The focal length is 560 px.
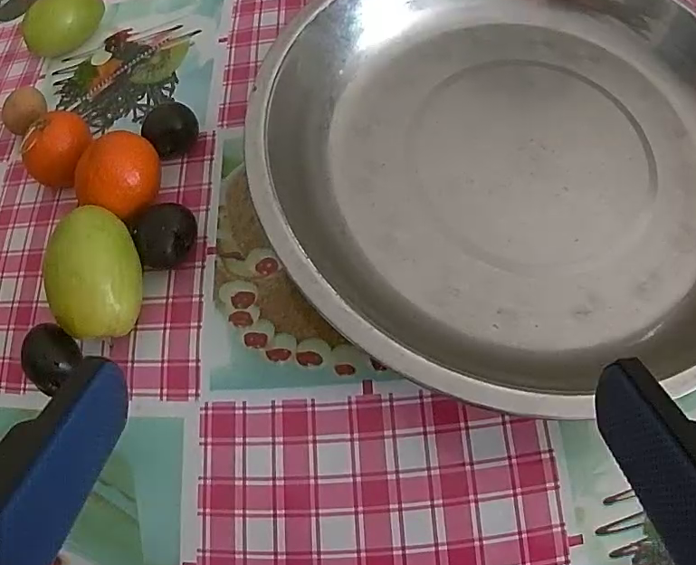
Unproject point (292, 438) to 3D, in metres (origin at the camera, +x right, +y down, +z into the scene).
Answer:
(-0.020, 0.056, 0.192)

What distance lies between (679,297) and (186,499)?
20.2cm

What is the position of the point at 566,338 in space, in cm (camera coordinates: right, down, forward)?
(8.1, 2.2, 19.6)

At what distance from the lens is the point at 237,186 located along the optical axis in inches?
9.34

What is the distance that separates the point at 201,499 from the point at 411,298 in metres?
0.11

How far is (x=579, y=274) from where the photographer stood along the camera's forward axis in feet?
0.68

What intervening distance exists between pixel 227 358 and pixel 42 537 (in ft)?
0.44

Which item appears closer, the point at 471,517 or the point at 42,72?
the point at 471,517

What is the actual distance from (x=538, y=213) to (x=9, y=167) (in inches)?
10.53

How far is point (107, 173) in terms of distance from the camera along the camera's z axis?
0.685ft

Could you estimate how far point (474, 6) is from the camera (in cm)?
25.9

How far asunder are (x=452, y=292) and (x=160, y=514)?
137mm

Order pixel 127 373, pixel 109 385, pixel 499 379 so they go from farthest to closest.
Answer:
pixel 127 373 > pixel 499 379 > pixel 109 385

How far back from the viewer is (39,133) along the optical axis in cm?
22.0

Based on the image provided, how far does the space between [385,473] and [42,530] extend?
5.07 inches

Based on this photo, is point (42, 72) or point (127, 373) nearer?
point (127, 373)

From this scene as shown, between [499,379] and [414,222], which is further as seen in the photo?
[414,222]

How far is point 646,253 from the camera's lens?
206mm

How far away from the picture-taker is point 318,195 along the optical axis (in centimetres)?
21.9

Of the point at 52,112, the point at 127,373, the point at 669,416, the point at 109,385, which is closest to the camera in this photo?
the point at 669,416

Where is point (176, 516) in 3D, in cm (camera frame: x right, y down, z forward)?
(-6.1, 8.6, 18.1)

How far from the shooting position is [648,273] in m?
0.20

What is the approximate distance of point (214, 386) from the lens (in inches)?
7.99
